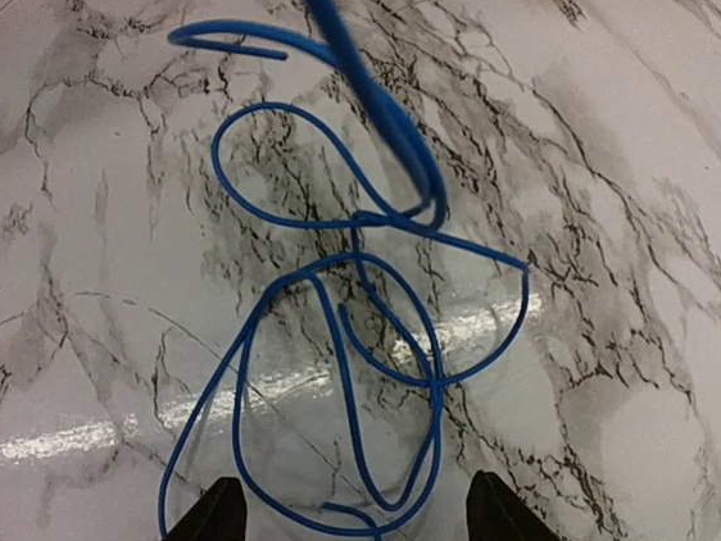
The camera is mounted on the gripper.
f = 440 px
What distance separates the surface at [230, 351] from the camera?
Approx. 12.3 centimeters.
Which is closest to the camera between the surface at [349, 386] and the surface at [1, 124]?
The surface at [349, 386].
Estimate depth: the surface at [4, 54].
Approx. 15.1 centimeters.
